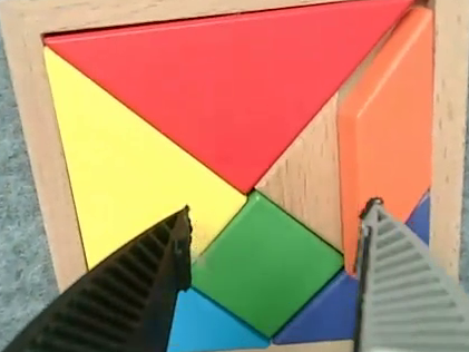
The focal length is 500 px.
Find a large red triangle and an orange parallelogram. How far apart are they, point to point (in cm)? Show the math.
Large red triangle: pixel (232, 85), depth ~ 13.2 cm
Orange parallelogram: pixel (387, 127), depth ~ 13.6 cm
Gap across the image ~ 4.3 cm
Depth gap = 13.6 - 13.2 = 0.4 cm
Distance = sqrt(gap across the image**2 + depth gap**2) = sqrt(4.3**2 + 0.4**2) = 4.3 cm
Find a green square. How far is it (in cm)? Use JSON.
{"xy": [265, 267], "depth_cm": 14.9}
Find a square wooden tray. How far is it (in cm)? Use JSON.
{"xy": [46, 142], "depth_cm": 13.7}
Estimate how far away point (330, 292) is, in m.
0.152
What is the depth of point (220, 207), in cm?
14.3
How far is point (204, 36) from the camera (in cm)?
12.9
